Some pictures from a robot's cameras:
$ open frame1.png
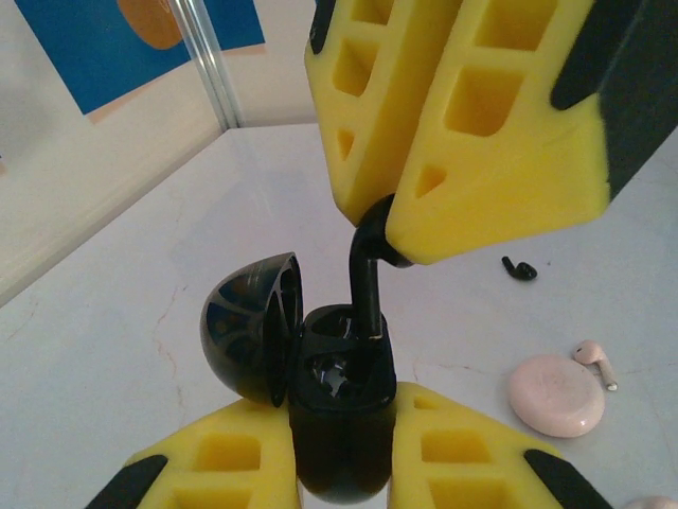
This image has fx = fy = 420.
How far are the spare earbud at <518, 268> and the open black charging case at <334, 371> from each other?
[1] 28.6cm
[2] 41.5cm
[1]
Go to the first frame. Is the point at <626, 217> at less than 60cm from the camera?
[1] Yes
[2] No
[1]
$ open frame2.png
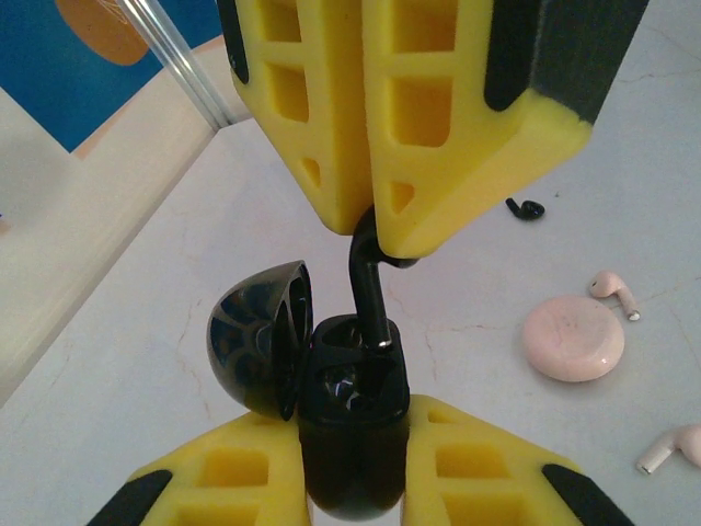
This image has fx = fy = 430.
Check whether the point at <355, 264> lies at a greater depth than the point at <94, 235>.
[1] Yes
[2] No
[2]
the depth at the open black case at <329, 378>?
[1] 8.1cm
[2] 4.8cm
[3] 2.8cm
[1]
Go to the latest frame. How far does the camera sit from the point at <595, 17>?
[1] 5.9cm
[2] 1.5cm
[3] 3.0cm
[1]
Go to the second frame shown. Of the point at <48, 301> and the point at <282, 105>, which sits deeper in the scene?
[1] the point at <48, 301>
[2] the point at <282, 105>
[1]
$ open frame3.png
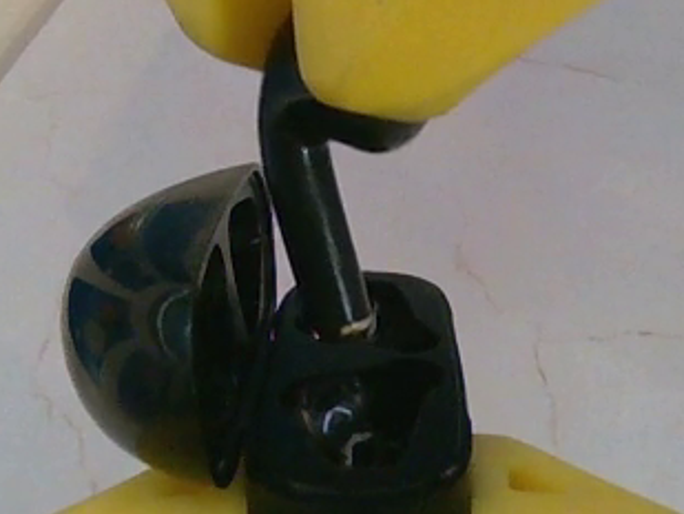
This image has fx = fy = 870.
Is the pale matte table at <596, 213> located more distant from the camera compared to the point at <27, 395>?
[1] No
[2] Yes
[1]
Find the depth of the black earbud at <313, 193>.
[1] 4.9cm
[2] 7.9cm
[2]
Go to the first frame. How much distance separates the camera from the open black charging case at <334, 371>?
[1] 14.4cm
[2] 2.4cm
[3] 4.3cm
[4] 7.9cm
[4]
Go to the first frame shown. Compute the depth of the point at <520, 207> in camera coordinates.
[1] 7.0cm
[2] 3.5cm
[1]
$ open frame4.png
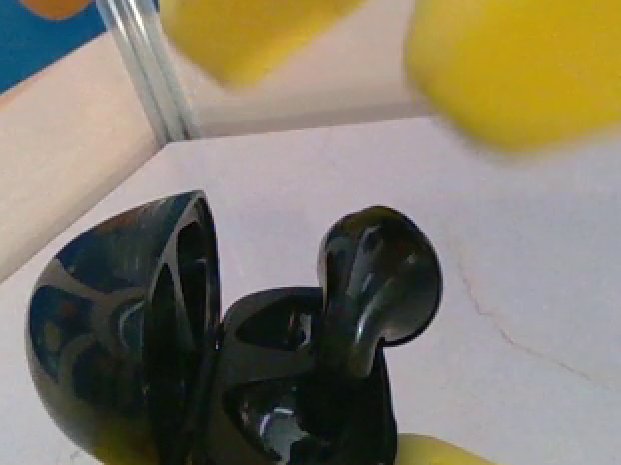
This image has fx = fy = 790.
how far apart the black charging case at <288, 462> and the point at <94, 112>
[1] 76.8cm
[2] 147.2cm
[1]
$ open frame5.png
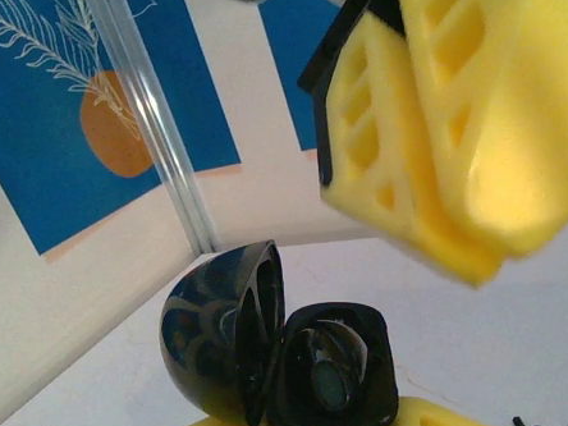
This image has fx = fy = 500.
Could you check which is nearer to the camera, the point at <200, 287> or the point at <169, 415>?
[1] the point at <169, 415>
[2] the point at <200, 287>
[2]
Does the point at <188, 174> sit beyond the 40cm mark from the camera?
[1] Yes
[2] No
[1]
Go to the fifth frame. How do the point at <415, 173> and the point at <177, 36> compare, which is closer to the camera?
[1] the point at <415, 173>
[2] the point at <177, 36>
[1]
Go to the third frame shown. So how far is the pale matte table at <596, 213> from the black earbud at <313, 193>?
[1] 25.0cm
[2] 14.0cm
[1]
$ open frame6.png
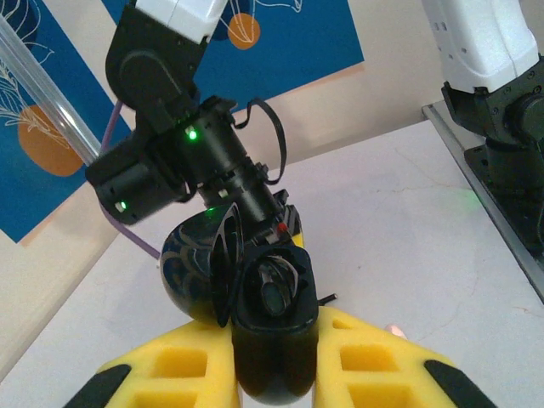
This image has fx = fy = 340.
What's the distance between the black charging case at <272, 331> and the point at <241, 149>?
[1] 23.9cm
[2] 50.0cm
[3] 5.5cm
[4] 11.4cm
[1]
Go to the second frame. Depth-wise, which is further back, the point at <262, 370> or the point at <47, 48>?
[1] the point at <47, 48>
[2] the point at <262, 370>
[1]
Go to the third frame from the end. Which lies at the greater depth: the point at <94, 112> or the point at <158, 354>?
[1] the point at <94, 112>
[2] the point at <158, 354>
[1]
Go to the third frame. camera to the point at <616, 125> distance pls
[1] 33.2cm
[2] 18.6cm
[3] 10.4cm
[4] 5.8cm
[1]
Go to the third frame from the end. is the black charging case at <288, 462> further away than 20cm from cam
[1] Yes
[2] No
[2]
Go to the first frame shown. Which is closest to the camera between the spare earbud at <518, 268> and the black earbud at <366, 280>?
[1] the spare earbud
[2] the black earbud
[2]
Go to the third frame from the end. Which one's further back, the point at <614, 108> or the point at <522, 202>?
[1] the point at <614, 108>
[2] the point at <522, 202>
[2]
